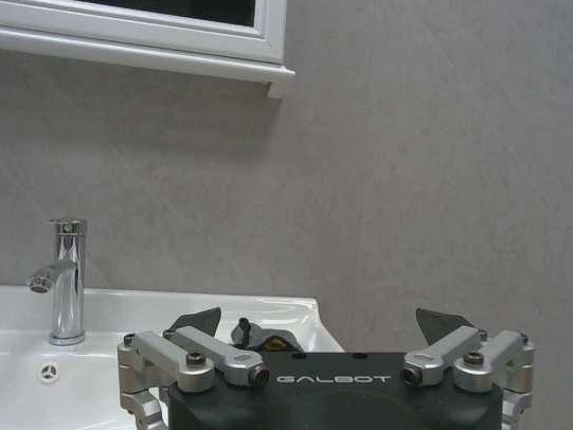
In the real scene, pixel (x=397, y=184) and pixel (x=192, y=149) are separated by 0.385 meters, point to point.
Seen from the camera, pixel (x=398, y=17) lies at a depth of 0.775 meters.
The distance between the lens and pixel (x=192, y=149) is 0.731 meters.
